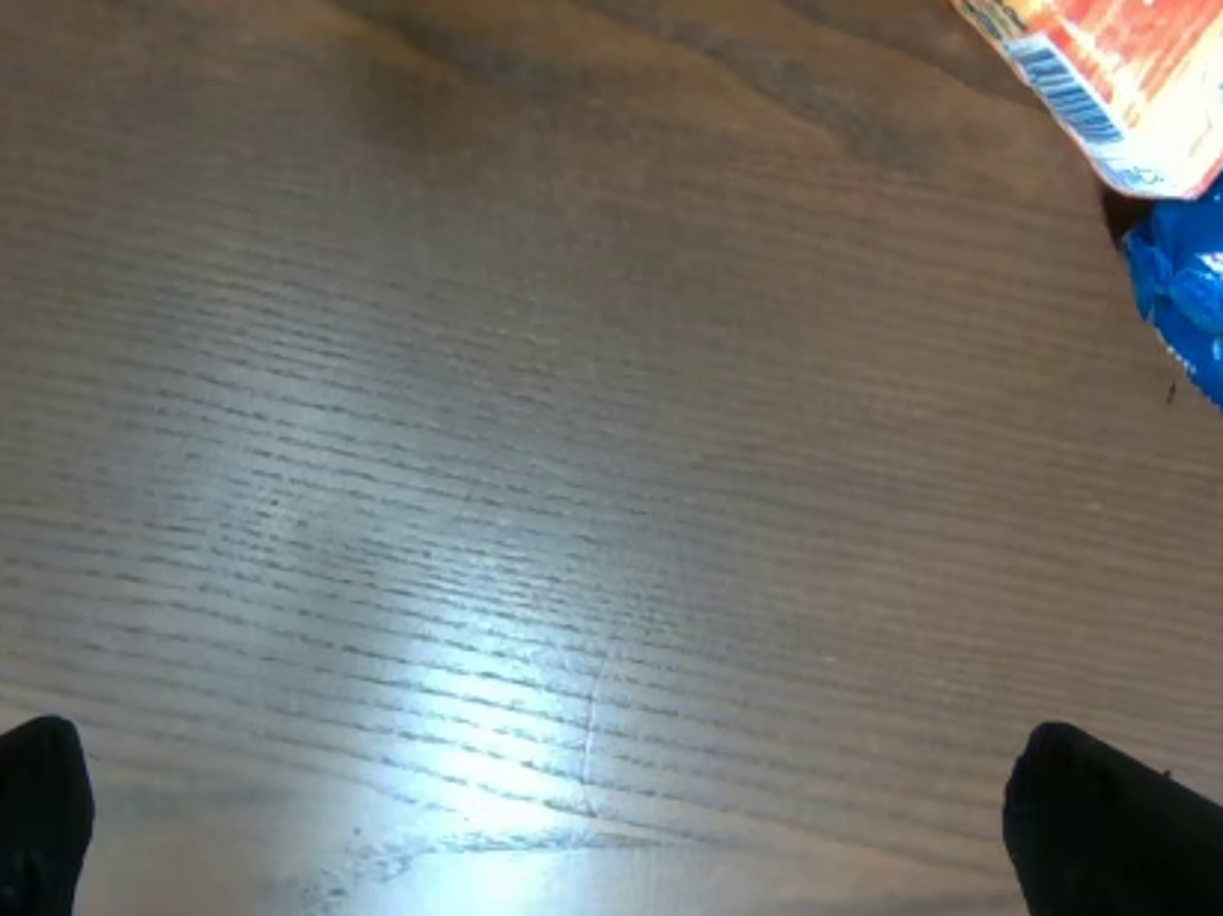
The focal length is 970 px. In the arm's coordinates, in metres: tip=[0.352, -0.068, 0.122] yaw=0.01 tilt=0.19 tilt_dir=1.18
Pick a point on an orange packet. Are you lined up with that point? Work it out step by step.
Orange packet: at (1167, 4)
Going straight down, the gripper lands at: (494, 415)
Offset right in the image ≈ 0.122 m
Offset up in the image ≈ 0.087 m
Image right, in the arm's axes = (cos(yaw), sin(yaw)) = (cos(0.01), sin(0.01)) = (1.000, 0.010)
Image up, in the arm's axes = (-sin(yaw), cos(yaw)) = (-0.010, 1.000)
Move = offset right × image right + offset up × image up = 0.122 × (1.000, 0.010) + 0.087 × (-0.010, 1.000) = (0.121, 0.088) m
Target = tip + move = (0.352, -0.068) + (0.121, 0.088) = (0.473, 0.020) m
Distance to move = √(0.121² + 0.088²) = 0.150 m
Lined up (within 0.02 m)? 0.150 ≥ 0.02, so no
